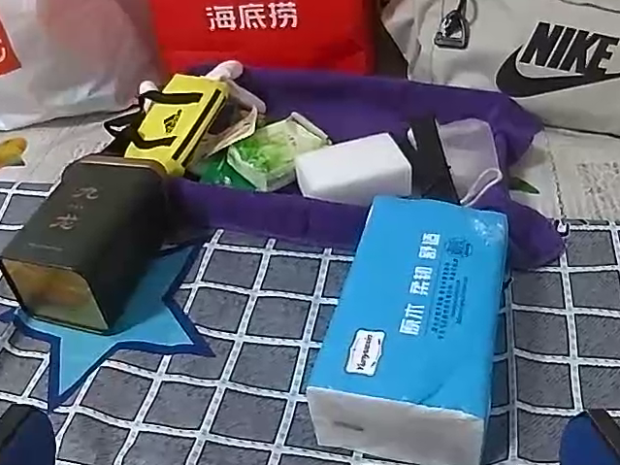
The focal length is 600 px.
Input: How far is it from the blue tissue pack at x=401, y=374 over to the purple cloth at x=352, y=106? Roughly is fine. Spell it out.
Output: Thirty-six centimetres.
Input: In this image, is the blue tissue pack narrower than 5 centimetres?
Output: No.
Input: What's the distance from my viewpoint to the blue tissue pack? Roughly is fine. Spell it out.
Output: Twenty-eight centimetres.
